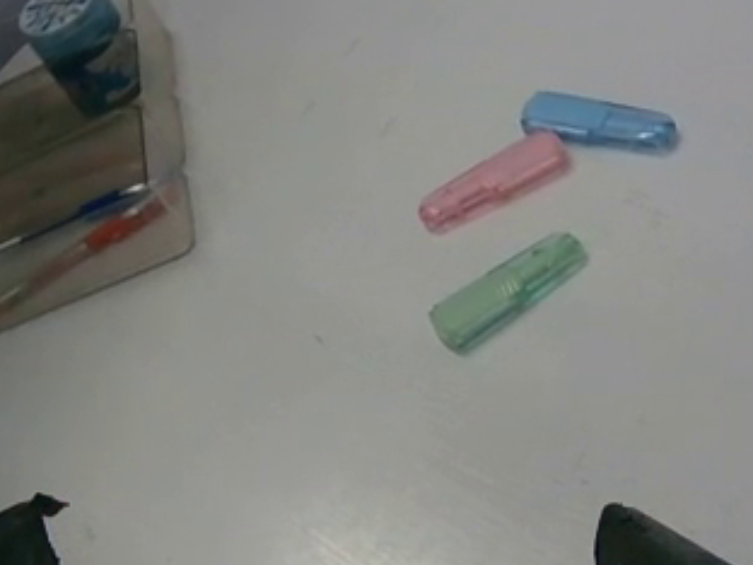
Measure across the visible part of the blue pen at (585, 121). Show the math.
Real size ≈ 8.6 cm
Endpoints: (522, 109), (676, 138)
Size in pixels = sqrt((676 - 522)^2 + (138 - 109)^2) = 157 px
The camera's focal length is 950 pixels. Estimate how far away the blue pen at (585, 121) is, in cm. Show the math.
Depth = focal length * real size / size in pixels = 950 * 8.6 / 157 = 52.0 cm
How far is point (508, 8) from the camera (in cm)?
59.1
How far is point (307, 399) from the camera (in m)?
0.497
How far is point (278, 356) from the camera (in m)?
0.518
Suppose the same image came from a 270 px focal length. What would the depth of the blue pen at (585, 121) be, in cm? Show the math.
Depth = focal length * real size / size in pixels = 270 * 8.6 / 157 = 14.8 cm
